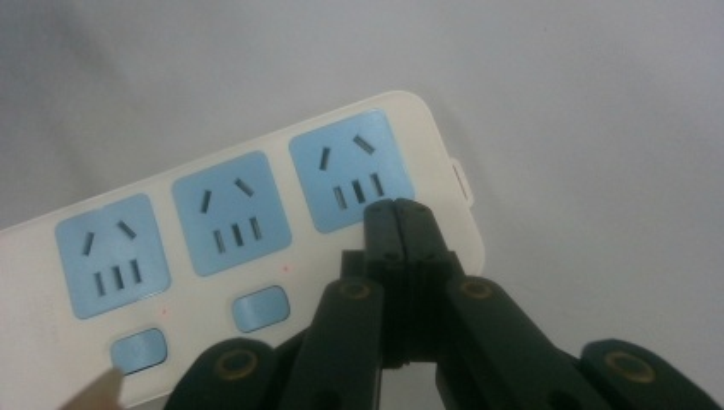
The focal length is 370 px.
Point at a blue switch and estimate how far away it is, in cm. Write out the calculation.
Pixel: (139, 352)
Edge pixels: (114, 361), (165, 342)
Apparent size = √((165 - 114)² + (361 - 342)²) = 54 px
Physical size ≈ 1.8 cm
Distance = focal length × physical size / apparent size = 370 × 1.8 / 54 = 12.3 cm
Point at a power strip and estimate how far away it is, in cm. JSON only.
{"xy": [190, 260], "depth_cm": 12.0}
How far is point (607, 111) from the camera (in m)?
0.150
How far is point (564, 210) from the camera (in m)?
0.147
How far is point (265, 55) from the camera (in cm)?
15.9
